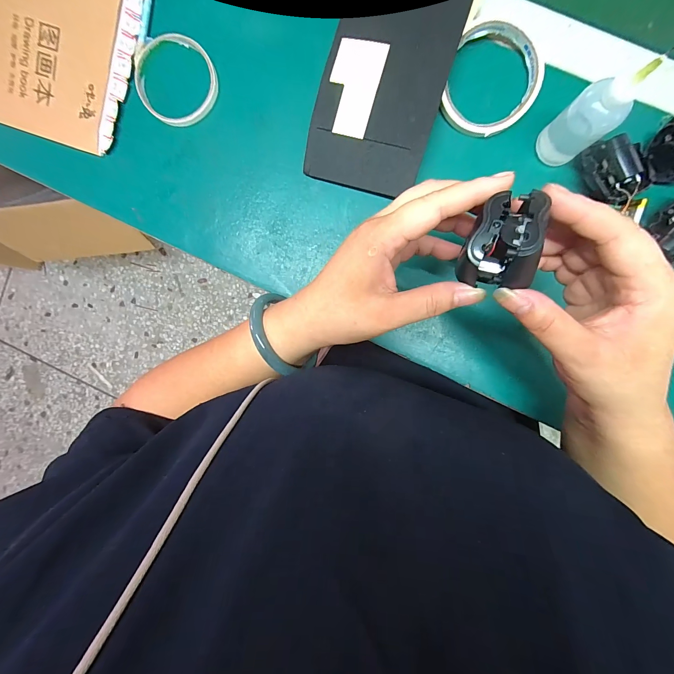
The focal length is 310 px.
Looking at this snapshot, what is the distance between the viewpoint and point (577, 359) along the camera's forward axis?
0.18 metres

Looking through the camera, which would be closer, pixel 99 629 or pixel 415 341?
pixel 99 629

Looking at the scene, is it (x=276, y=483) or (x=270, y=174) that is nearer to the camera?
(x=276, y=483)

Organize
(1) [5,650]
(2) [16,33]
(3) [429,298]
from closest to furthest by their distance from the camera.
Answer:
(1) [5,650] → (3) [429,298] → (2) [16,33]

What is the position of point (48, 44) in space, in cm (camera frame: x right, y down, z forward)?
(-28.7, -29.1, 30.6)

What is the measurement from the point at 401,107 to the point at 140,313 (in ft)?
3.73

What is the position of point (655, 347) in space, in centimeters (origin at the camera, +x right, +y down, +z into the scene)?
(17.3, 0.6, 16.7)

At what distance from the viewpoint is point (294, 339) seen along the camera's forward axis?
0.710ft

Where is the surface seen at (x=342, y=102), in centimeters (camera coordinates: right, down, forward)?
(0.5, -21.4, 28.1)

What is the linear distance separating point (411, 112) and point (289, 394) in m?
0.26

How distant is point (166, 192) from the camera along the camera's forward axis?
33.0 cm

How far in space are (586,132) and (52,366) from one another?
1.56 metres

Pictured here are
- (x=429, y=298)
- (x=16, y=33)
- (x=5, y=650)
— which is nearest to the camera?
(x=5, y=650)

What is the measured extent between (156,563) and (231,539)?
0.090 ft

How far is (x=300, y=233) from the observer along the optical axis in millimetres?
321

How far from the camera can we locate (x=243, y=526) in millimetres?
128

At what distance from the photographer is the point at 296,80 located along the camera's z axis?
309 millimetres

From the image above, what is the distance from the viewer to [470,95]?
29.1 cm

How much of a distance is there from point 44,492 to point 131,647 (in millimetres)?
105

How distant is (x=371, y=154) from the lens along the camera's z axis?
0.29 metres

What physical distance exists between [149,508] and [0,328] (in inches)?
61.15

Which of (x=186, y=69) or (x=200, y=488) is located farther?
(x=186, y=69)

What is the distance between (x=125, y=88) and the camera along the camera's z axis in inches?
12.42
